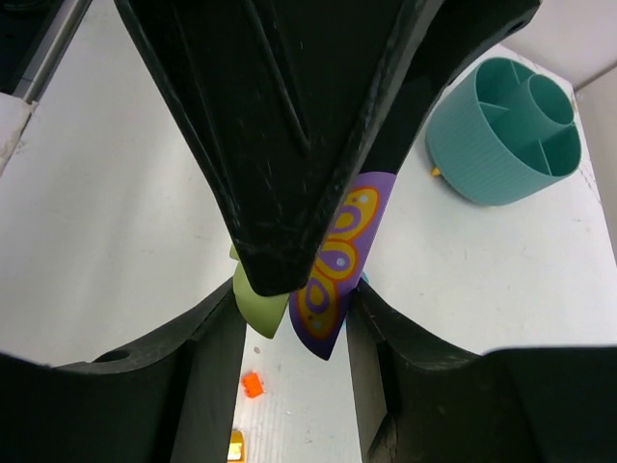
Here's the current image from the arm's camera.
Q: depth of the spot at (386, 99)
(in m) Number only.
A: 0.074
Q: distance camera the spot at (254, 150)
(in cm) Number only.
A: 8.1
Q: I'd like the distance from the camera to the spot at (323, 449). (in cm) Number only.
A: 28.9
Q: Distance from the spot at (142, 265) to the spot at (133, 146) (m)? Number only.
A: 0.104
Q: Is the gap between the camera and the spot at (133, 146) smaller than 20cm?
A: no
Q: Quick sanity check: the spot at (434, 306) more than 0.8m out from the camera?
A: no
